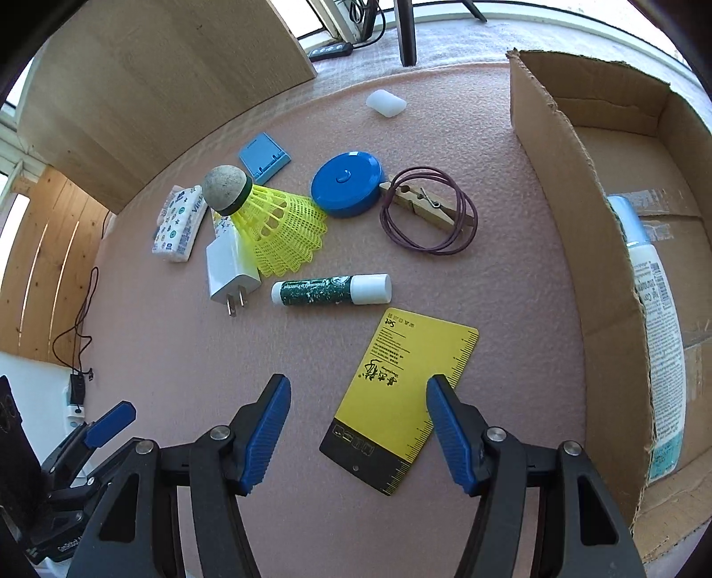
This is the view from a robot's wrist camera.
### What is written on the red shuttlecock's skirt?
The shuttlecock's skirt is yellow, not red, and no writing is visible on it.

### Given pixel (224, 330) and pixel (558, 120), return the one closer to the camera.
Pixel (558, 120).

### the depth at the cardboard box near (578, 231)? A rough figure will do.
9 centimeters.

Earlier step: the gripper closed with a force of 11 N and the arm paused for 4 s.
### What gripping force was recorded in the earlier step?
11 N

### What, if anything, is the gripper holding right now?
The gripper isn't holding anything; its fingers are open.

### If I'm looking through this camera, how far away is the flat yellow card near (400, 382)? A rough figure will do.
14 centimeters.

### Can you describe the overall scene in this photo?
A wide-angle view looks down on a pinkish-brown surface scattered with small items, including a shuttlecock, a tube, a charger, a round lid-like object and a flat card. An open cardboard container with a bottle inside stands on the right. Dark gripper fingers with blue pads reach in from the bottom.

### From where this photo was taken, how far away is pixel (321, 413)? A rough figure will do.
15 centimeters.

